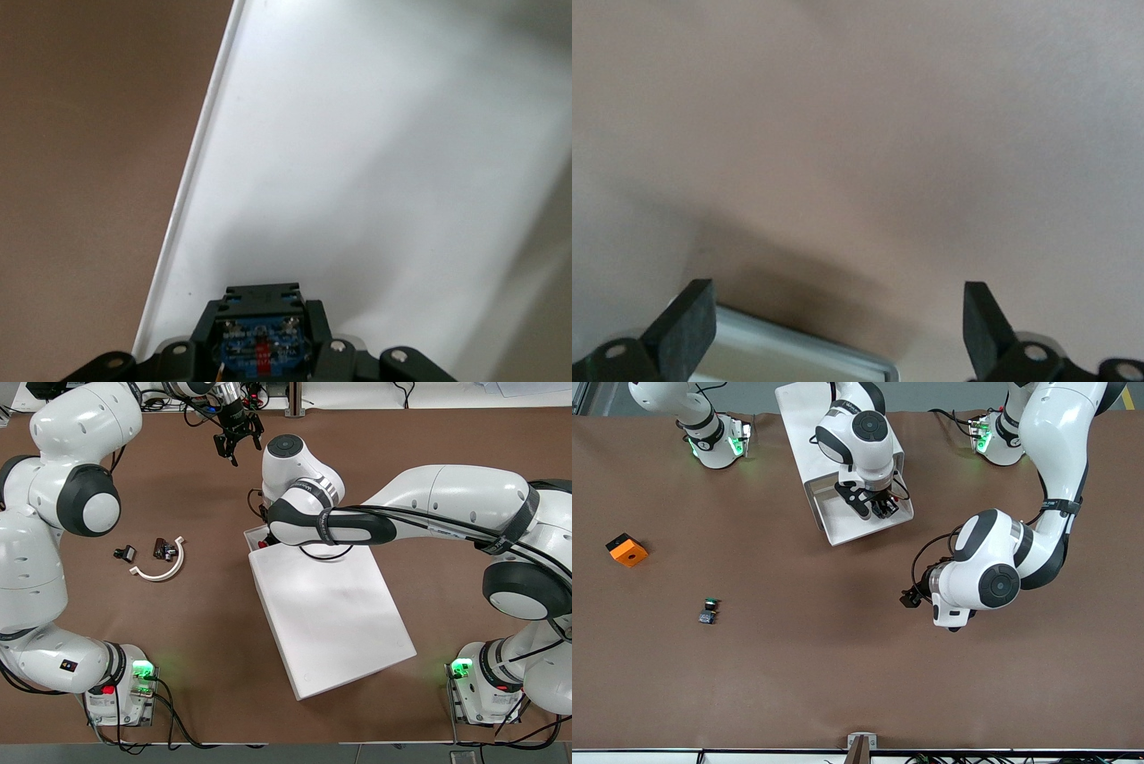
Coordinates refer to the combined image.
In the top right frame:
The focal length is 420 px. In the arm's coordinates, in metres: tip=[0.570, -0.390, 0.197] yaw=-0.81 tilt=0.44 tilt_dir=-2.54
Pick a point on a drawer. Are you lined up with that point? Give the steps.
Drawer: at (840, 364)
Where the gripper would land: (869, 97)
Error right in the image: about -0.039 m
Error up in the image: about -0.337 m
Image right, in the arm's axes = (cos(yaw), sin(yaw)) = (cos(-0.81), sin(-0.81)) = (0.689, -0.724)
Image up, in the arm's axes = (-sin(yaw), cos(yaw)) = (0.724, 0.689)
Move = error right * image right + error up * image up = -0.039 * (0.689, -0.724) + (-0.337) * (0.724, 0.689) = (-0.271, -0.204) m
New position = tip + move = (0.570, -0.390) + (-0.271, -0.204) = (0.299, -0.594) m
Length of the move = sqrt((-0.271)^2 + (-0.204)^2) = 0.339 m
Lined up (within 0.02 m)? 0.339 >= 0.02, so no
